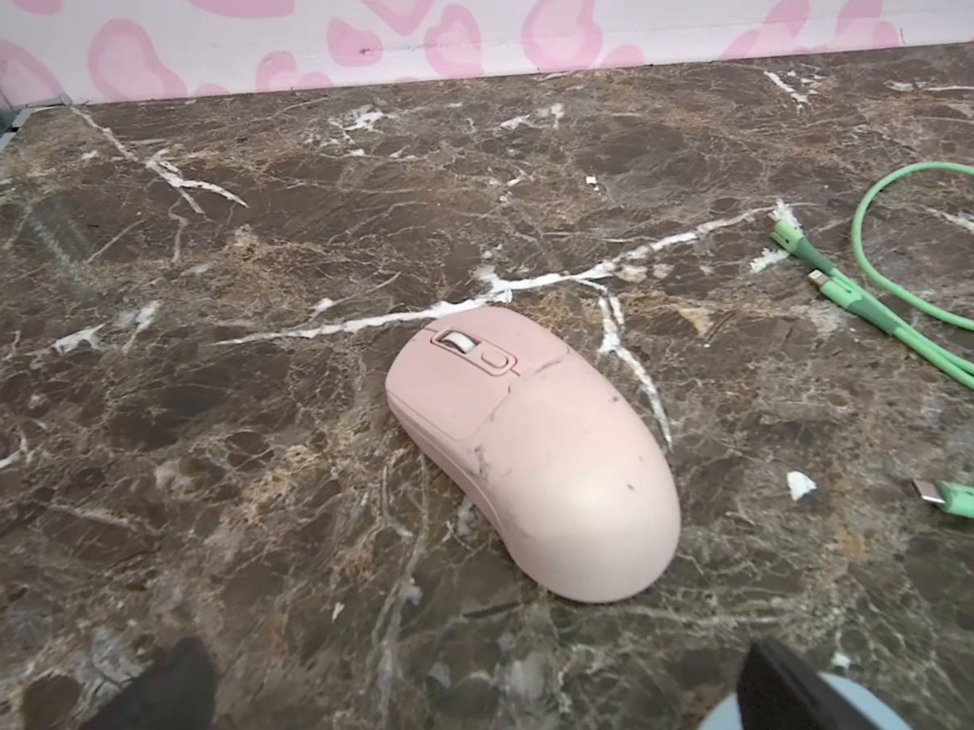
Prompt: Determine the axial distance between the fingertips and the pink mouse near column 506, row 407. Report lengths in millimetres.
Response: Something like 80 mm.

